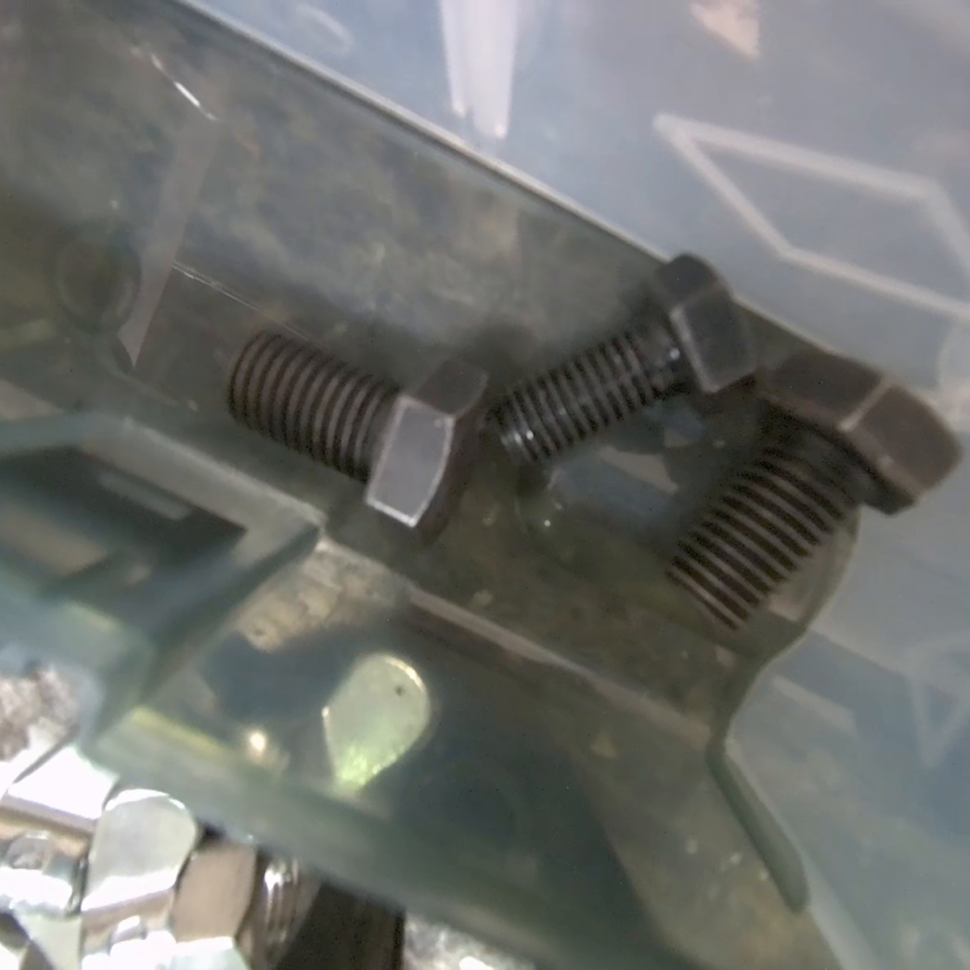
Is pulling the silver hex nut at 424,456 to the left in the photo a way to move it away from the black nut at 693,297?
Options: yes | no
yes
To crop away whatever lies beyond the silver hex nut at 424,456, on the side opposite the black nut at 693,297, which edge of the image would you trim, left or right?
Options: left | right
left
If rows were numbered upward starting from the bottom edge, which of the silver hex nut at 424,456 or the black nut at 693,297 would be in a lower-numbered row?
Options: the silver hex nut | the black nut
the silver hex nut
